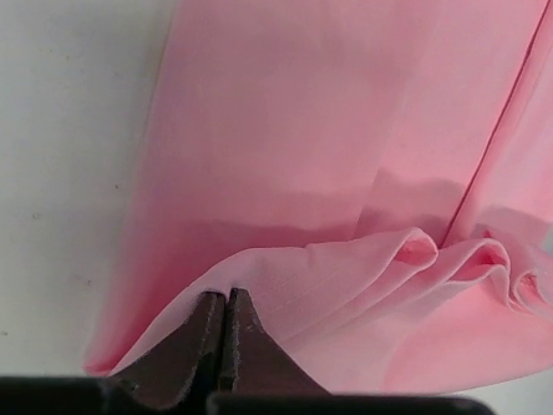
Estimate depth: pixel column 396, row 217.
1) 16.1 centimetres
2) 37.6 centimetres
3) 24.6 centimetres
3
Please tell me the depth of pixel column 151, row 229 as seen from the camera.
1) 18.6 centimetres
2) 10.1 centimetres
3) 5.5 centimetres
1
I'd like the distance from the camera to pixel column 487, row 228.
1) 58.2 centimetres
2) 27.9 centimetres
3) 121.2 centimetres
2
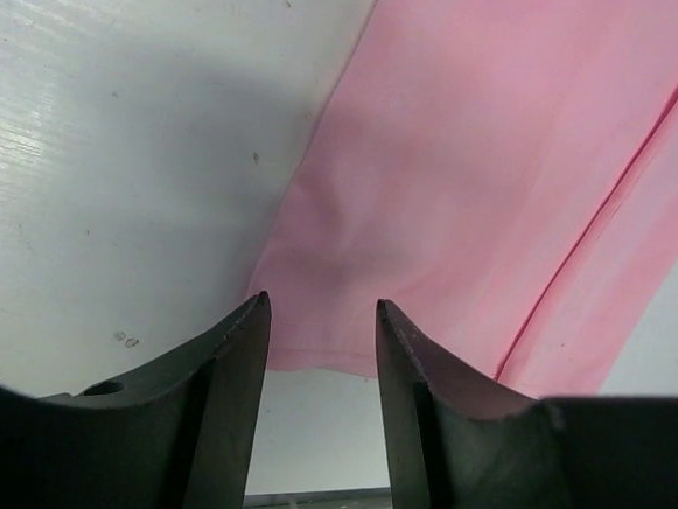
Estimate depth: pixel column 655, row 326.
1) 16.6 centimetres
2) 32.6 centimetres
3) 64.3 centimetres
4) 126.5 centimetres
2
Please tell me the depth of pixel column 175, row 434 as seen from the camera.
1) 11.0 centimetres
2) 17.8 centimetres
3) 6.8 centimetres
3
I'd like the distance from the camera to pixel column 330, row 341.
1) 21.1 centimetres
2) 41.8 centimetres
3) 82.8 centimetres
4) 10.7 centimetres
1
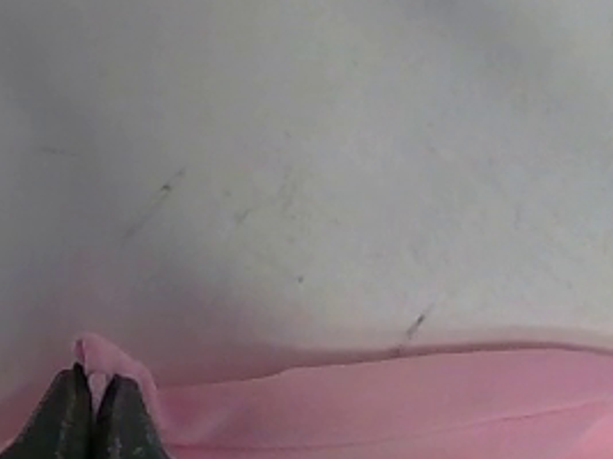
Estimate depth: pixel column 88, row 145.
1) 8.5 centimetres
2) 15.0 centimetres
2
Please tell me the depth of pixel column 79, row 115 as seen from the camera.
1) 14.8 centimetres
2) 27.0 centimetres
1
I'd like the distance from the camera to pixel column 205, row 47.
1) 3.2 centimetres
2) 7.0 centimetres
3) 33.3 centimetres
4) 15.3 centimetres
4
